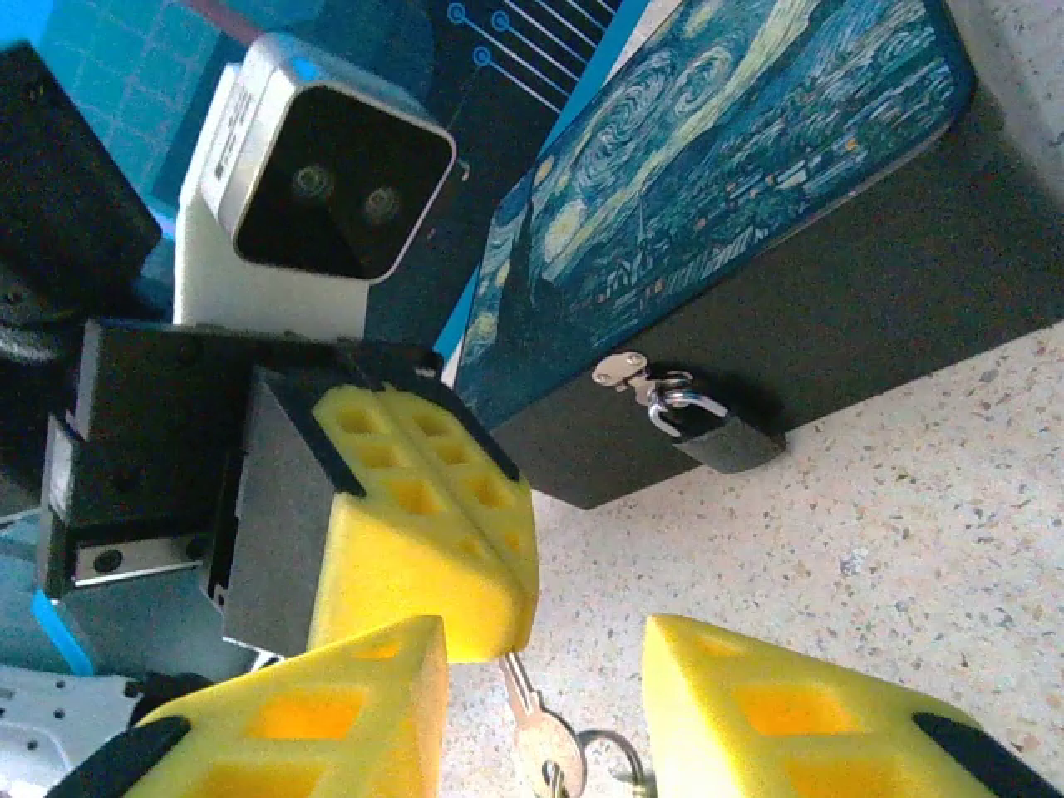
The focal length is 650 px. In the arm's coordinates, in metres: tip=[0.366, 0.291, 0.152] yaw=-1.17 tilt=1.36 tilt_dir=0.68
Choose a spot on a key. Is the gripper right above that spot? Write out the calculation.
Key: at (544, 740)
Spot straight below the gripper: (1006, 796)
Offset right in the picture ≈ -0.026 m
Offset up in the picture ≈ -0.002 m
Picture right, in the arm's axes = (cos(yaw), sin(yaw)) = (cos(-1.17), sin(-1.17)) = (0.390, -0.921)
Picture up, in the arm's axes = (-sin(yaw), cos(yaw)) = (0.921, 0.390)
Move = offset right × picture right + offset up × picture up = -0.026 × (0.390, -0.921) + (-0.002) × (0.921, 0.390) = (-0.012, 0.023) m
Goal = tip + move = (0.366, 0.291) + (-0.012, 0.023) = (0.354, 0.314) m
Distance to move = √((-0.012)² + 0.023²) = 0.026 m
Lined up (within 0.02 m)? 0.026 ≥ 0.02, so no
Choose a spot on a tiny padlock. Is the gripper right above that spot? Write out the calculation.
Tiny padlock: at (710, 433)
Spot straight below the gripper: (1006, 796)
Offset right in the picture ≈ -0.031 m
Offset up in the picture ≈ 0.117 m
Picture right, in the arm's axes = (cos(yaw), sin(yaw)) = (cos(-1.17), sin(-1.17)) = (0.390, -0.921)
Picture up, in the arm's axes = (-sin(yaw), cos(yaw)) = (0.921, 0.390)
Move = offset right × picture right + offset up × picture up = -0.031 × (0.390, -0.921) + 0.117 × (0.921, 0.390) = (0.096, 0.074) m
Goal = tip + move = (0.366, 0.291) + (0.096, 0.074) = (0.462, 0.365) m
Distance to move = √(0.096² + 0.074²) = 0.121 m
Lined up (within 0.02 m)? 0.121 ≥ 0.02, so no
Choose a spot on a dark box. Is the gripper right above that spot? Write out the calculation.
Dark box: at (800, 208)
Spot straight below the gripper: (1006, 796)
Offset right in the picture ≈ 0.046 m (as if seen from straight overhead; perspective puts the point's pixel left of the landing spot)
Offset up in the picture ≈ 0.115 m
Picture right, in the arm's axes = (cos(yaw), sin(yaw)) = (cos(-1.17), sin(-1.17)) = (0.390, -0.921)
Picture up, in the arm's axes = (-sin(yaw), cos(yaw)) = (0.921, 0.390)
Move = offset right × picture right + offset up × picture up = 0.046 × (0.390, -0.921) + 0.115 × (0.921, 0.390) = (0.124, 0.002) m
Goal = tip + move = (0.366, 0.291) + (0.124, 0.002) = (0.490, 0.293) m
Distance to move = √(0.124² + 0.002²) = 0.124 m
Lined up (within 0.02 m)? 0.124 ≥ 0.02, so no
